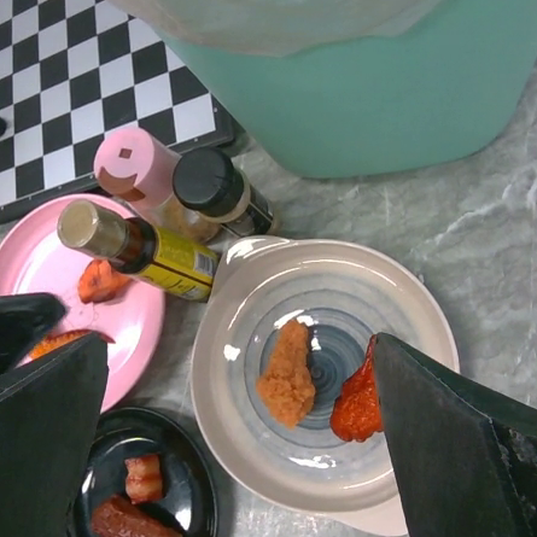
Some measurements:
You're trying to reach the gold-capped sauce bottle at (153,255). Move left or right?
left

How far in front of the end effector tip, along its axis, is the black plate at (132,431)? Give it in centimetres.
~6.9cm

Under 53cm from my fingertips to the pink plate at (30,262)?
yes

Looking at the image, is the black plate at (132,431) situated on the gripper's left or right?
left

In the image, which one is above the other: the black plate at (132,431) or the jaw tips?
the jaw tips

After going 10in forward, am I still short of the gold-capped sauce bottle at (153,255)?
no

